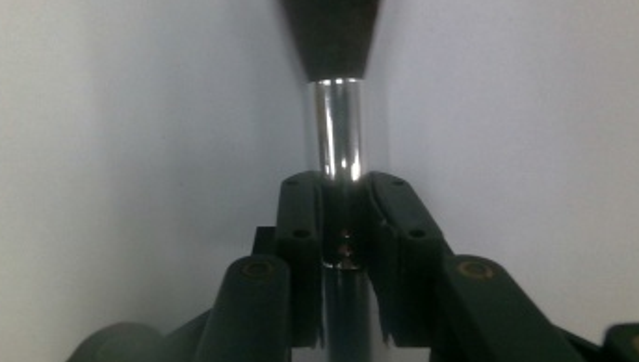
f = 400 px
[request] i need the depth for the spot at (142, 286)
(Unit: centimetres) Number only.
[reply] 11.3
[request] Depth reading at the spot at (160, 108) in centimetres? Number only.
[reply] 10.5
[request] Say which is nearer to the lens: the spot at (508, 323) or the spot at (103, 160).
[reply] spot at (508, 323)
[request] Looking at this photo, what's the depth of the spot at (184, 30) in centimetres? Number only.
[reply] 10.2
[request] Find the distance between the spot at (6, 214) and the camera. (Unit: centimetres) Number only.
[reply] 11.0
